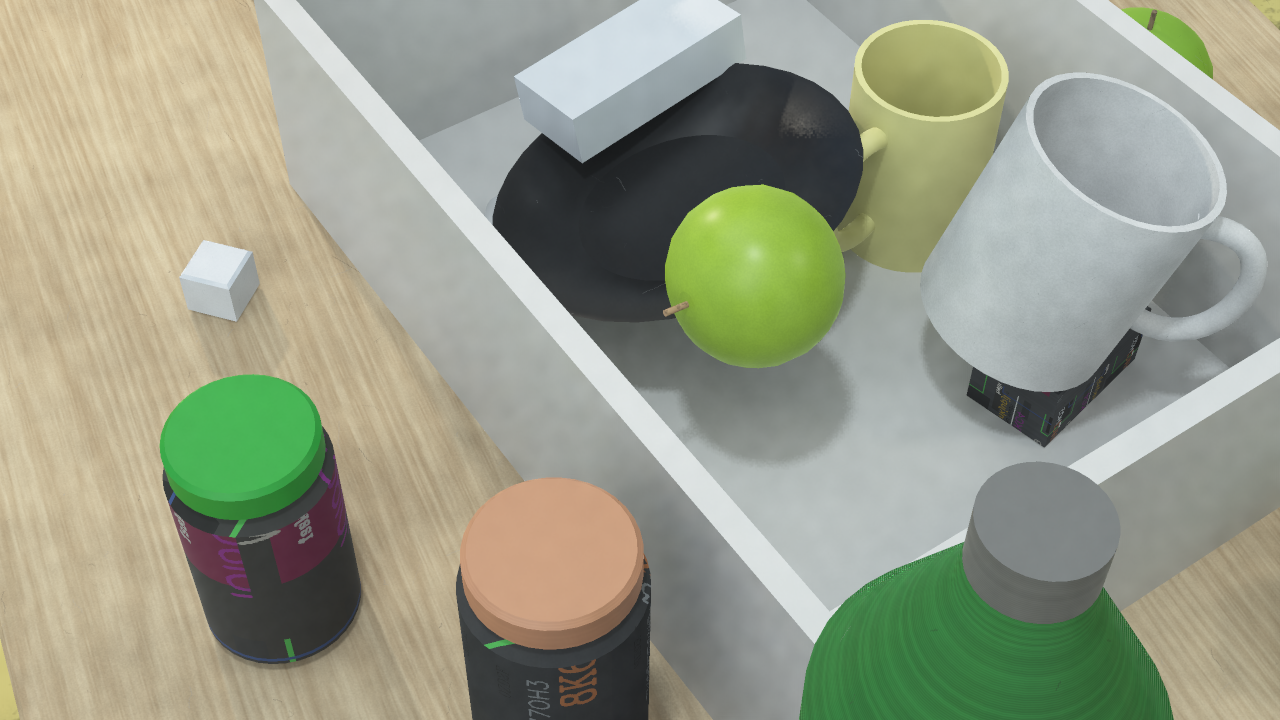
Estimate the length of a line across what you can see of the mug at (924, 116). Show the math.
Physical size ≈ 11.3 cm
Edge pixels: (905, 271), (937, 21)
Size in pixels = √((937 − 905)² + (271 − 21)²) = 252 px
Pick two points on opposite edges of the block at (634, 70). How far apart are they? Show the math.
Physical size ≈ 5.0 cm
Edge pixels: (604, 22), (661, 112)
Size in pixels = √((661 − 604)² + (112 − 22)²) = 107 px
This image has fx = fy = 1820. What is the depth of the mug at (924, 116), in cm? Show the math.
Depth = focal length × physical size / size in pixels = 1820 × 11.3 / 252 = 81.6 cm
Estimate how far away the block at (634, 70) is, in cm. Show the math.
Depth = focal length × physical size / size in pixels = 1820 × 5.0 / 107 = 85.0 cm
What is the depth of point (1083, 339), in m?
0.710
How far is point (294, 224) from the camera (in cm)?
85.8
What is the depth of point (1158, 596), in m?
0.729
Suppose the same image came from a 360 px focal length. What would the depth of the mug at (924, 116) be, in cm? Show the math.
Depth = focal length × physical size / size in pixels = 360 × 11.3 / 252 = 16.1 cm
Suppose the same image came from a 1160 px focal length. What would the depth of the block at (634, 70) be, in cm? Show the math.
Depth = focal length × physical size / size in pixels = 1160 × 5.0 / 107 = 54.2 cm
